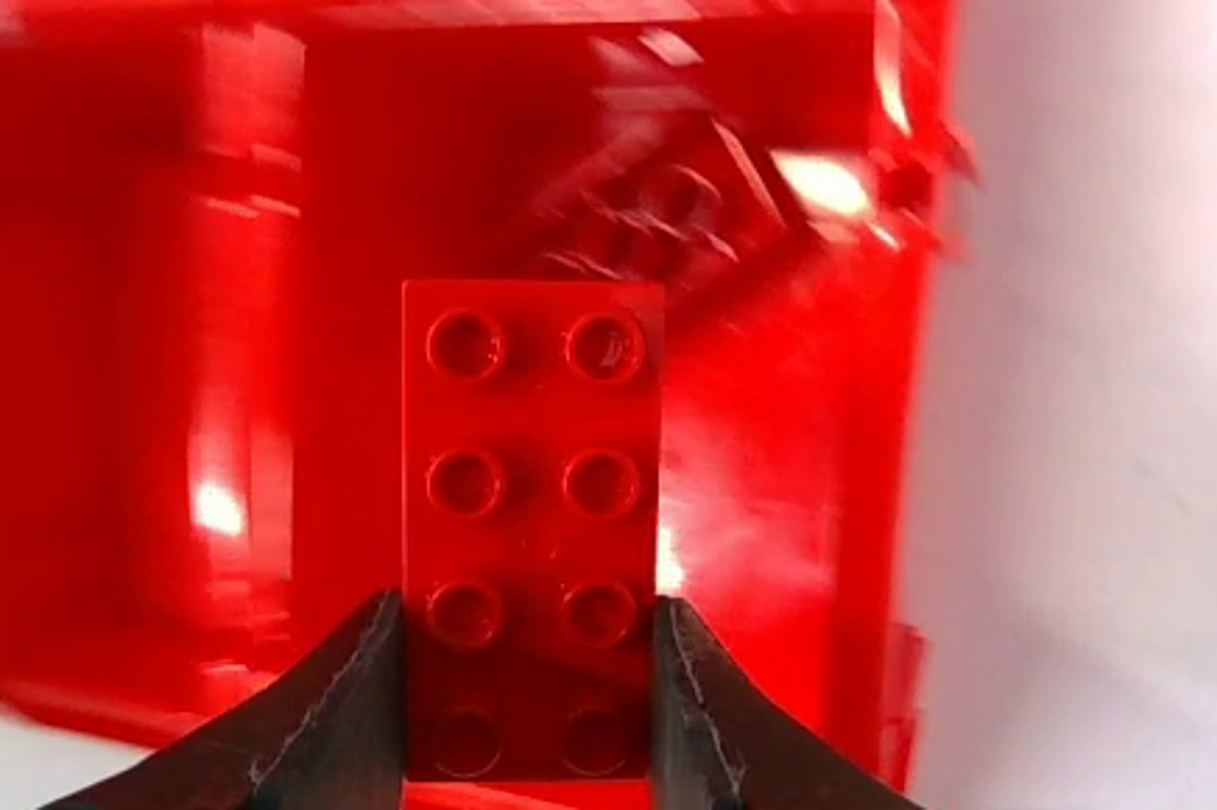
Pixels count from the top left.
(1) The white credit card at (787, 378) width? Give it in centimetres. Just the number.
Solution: no white credit card in view
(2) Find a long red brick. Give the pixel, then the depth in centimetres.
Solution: (531, 492), 13.4 cm
